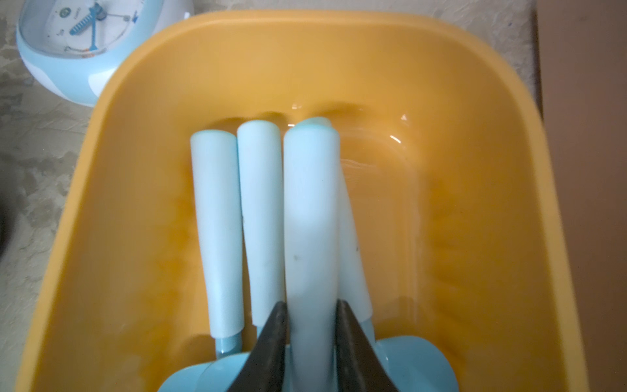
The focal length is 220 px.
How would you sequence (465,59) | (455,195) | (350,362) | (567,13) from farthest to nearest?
(567,13)
(455,195)
(465,59)
(350,362)

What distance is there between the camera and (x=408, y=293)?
126mm

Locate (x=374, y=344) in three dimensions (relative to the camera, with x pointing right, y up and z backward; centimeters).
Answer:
(3.2, -6.9, -10.9)

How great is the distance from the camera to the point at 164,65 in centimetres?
9.6

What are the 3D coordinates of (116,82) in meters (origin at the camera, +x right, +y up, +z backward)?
(-0.077, 0.041, -0.087)

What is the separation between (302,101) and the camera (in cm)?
13.1

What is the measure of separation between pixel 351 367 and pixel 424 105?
0.115m

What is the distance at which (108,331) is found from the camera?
88 millimetres

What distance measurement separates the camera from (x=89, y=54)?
13.2cm

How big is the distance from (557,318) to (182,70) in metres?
0.163

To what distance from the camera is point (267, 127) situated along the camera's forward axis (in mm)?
119

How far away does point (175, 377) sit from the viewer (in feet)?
0.353

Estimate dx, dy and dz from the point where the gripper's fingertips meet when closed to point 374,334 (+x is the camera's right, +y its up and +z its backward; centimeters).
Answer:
(3.2, -1.6, -1.7)

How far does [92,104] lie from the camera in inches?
5.71

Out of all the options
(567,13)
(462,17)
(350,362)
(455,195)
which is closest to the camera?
(350,362)

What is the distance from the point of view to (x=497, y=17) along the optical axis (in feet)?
0.534

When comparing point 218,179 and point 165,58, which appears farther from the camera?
point 218,179

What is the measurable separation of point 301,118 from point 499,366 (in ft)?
0.470

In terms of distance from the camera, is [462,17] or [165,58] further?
[462,17]

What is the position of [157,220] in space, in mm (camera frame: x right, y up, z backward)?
(-75, -12, -108)

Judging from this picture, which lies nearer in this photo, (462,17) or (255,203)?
(255,203)

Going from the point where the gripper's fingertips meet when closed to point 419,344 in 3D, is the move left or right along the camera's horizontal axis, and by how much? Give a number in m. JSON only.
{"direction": "right", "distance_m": 0.053}

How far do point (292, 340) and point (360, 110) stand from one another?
117 millimetres

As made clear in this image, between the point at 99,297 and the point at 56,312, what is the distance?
13 millimetres

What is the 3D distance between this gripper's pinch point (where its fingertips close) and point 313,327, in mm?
15

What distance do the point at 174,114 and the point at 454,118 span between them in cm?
13.7

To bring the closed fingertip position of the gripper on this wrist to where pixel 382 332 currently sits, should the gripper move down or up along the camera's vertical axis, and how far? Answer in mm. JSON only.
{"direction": "down", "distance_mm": 21}
